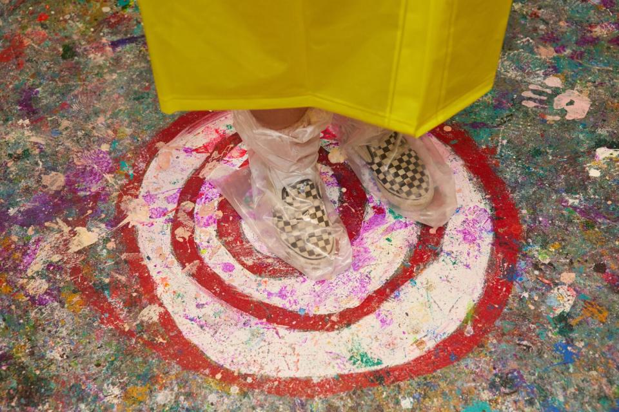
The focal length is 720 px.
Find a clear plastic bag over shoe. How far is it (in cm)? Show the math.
Pixel: (287, 194)
Endpoints: (247, 111), (325, 278)
Apparent size = √((325 − 247)² + (278 − 111)²) = 184 px
Physical size ≈ 33.0 cm
Distance from the camera = focal length × physical size ÷ apparent size = 720 × 33.0 ÷ 184 = 129.1 cm
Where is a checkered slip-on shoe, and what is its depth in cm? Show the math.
Pixel: (304, 222)
Endpoints: (293, 183), (316, 262)
Apparent size = √((316 − 293)² + (262 − 183)²) = 82 px
Physical size ≈ 14.8 cm
Distance from the camera = focal length × physical size ÷ apparent size = 720 × 14.8 ÷ 82 = 130.0 cm
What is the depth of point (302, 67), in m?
1.031
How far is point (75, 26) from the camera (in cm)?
172.0
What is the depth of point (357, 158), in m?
1.389
